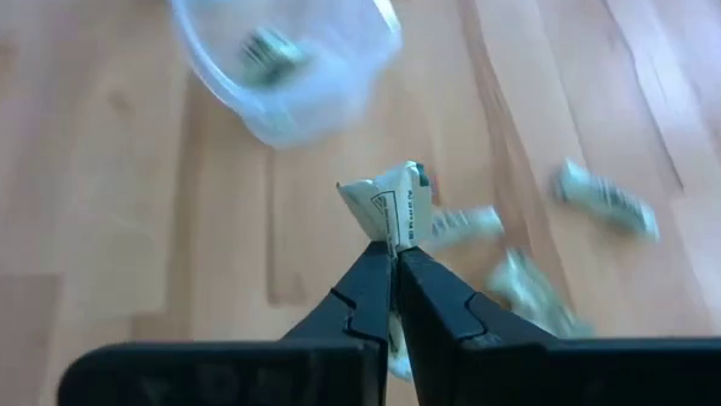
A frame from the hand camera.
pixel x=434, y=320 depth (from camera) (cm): 7.3
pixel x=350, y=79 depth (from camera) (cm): 15.7
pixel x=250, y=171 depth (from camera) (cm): 19.6
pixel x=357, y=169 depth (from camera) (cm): 20.3
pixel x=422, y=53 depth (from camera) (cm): 23.4
